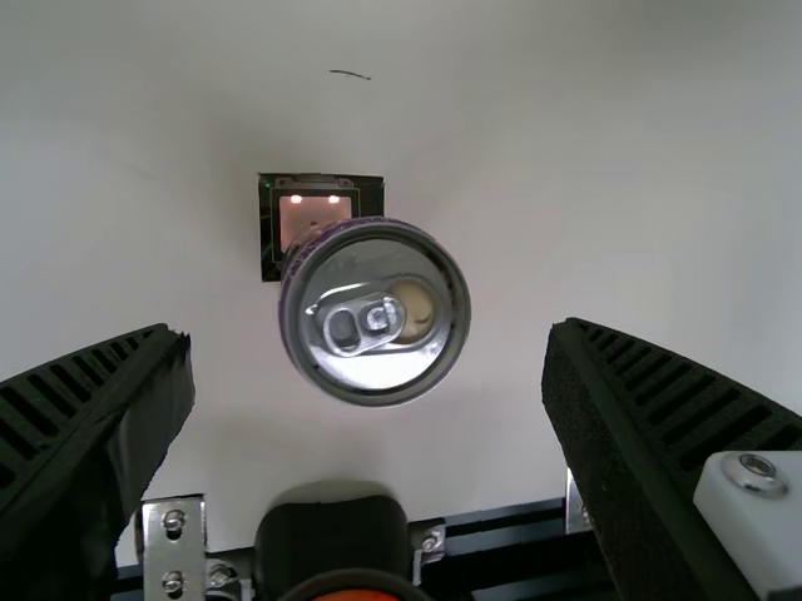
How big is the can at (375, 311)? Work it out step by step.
Actual span: about 5.6 cm
Opposite edges: (280, 311), (470, 311)
Span in pixels = 470 - 280 = 190 px
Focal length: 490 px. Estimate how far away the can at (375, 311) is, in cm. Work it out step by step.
Distance = focal length * actual span / span in pixels = 490 * 5.6 / 190 = 14.4 cm
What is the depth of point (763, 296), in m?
0.36
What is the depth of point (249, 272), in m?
0.28
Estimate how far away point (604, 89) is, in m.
0.31
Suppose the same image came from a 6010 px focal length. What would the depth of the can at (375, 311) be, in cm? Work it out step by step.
Distance = focal length * actual span / span in pixels = 6010 * 5.6 / 190 = 177.1 cm
